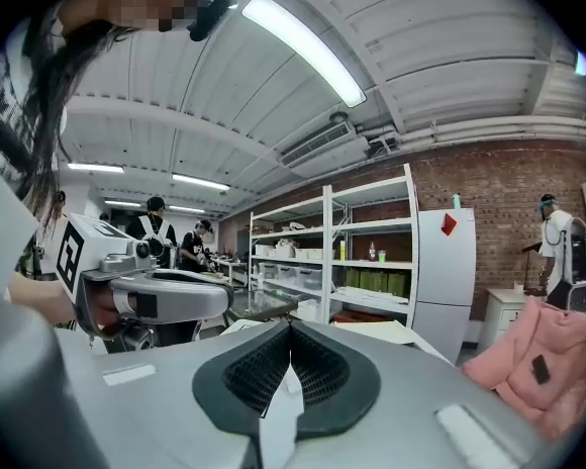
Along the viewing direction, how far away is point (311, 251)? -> 2.14 metres
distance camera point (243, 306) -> 1.18 metres
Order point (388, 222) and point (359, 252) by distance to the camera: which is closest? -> point (388, 222)
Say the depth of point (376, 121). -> 1.75 metres
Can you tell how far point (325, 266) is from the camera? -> 1.89 metres
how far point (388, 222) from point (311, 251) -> 1.07 metres
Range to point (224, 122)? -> 1.83 metres
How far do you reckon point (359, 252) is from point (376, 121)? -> 1.92 metres
